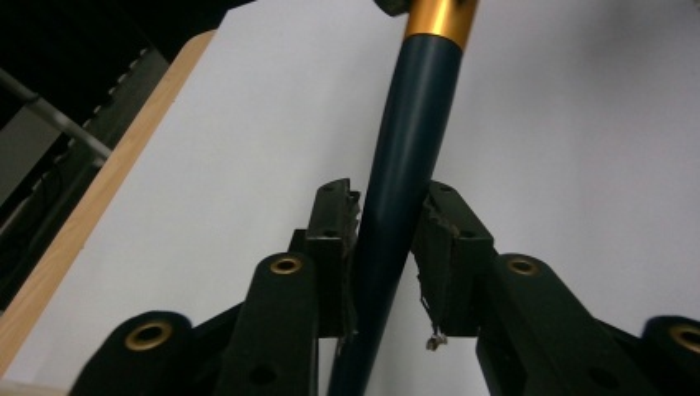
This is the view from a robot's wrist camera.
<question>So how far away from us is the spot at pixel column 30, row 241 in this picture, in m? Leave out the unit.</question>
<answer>1.562</answer>
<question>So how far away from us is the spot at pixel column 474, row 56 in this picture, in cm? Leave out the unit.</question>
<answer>29.6</answer>
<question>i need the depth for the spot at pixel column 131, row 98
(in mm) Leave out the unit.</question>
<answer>2048</answer>
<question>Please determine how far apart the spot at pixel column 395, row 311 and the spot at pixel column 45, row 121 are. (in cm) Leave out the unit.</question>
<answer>178.8</answer>
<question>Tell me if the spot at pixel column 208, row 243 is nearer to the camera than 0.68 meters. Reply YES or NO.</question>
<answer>YES</answer>
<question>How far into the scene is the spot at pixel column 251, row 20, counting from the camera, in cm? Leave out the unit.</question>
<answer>49.3</answer>
